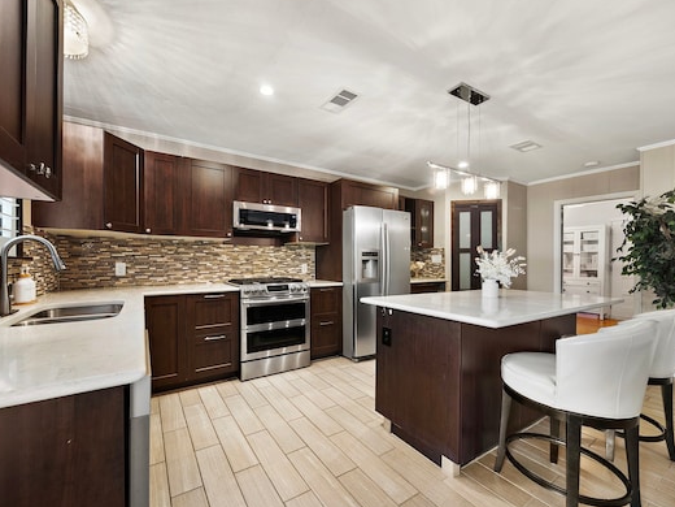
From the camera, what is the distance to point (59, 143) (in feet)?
3.70

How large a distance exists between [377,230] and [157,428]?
2992 mm

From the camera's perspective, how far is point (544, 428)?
2253 mm

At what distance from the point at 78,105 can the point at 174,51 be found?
4.56ft

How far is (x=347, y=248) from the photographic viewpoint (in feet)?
12.4

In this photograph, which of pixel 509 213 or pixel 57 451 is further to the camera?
pixel 509 213

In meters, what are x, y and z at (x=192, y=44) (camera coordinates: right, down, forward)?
(-0.92, -1.30, 1.84)

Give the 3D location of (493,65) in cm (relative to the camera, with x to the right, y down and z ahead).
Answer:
(105, -127, 212)

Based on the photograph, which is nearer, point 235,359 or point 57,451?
point 57,451

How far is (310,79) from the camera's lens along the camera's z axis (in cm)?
224

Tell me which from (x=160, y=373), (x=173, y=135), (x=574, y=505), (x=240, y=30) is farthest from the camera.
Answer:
(x=173, y=135)

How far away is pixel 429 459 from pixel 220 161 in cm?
351

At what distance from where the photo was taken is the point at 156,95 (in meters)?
2.38

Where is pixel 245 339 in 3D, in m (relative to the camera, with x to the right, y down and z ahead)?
(-0.95, 0.88, 2.97)

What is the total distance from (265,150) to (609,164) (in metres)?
4.58

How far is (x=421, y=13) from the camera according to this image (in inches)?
65.8

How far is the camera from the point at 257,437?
201 cm

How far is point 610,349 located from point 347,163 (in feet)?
11.4

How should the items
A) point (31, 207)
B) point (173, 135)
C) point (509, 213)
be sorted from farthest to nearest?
point (509, 213), point (173, 135), point (31, 207)

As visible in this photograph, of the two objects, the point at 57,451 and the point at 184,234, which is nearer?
the point at 57,451

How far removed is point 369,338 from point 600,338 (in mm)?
2680

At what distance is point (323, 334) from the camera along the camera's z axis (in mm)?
3640

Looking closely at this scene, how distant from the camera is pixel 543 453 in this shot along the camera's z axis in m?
1.96
